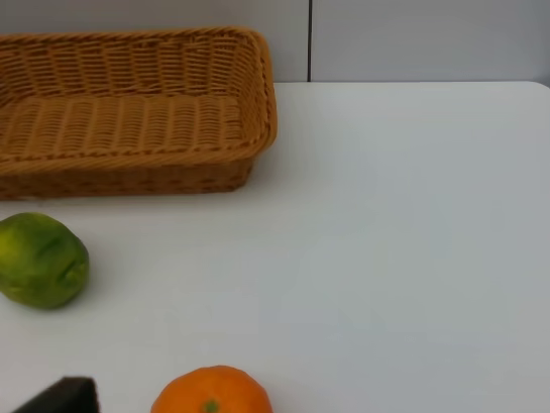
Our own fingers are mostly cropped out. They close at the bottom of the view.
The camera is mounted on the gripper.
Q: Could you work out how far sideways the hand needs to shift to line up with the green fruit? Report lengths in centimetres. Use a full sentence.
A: To be in line with the green fruit, the fingertips should slide 19.0 cm to the left.
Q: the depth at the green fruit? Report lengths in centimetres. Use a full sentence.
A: In camera coordinates, the green fruit has a depth of 41.2 cm.
